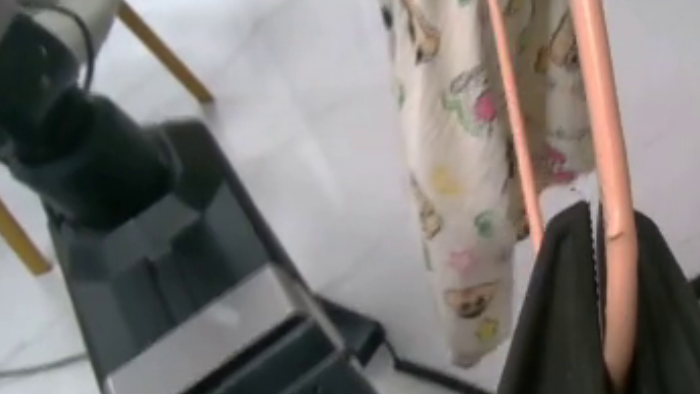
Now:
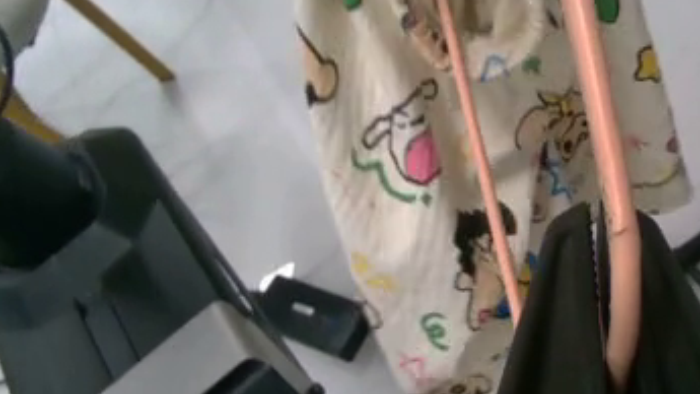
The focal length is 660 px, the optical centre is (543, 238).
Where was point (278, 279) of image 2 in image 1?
hidden
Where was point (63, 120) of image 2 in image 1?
hidden
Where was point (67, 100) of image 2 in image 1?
hidden
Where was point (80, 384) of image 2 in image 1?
[146, 329]
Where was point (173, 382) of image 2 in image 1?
[229, 329]
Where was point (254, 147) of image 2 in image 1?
[283, 168]
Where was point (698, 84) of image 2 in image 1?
out of view
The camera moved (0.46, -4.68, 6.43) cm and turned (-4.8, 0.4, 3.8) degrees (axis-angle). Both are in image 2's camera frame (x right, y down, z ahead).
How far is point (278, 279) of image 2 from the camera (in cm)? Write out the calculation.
In image 1: hidden, so can't triangulate
Depth by eye ≈ 122.4 cm
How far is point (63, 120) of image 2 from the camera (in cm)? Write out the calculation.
In image 1: hidden, so can't triangulate
Depth by eye ≈ 159.2 cm
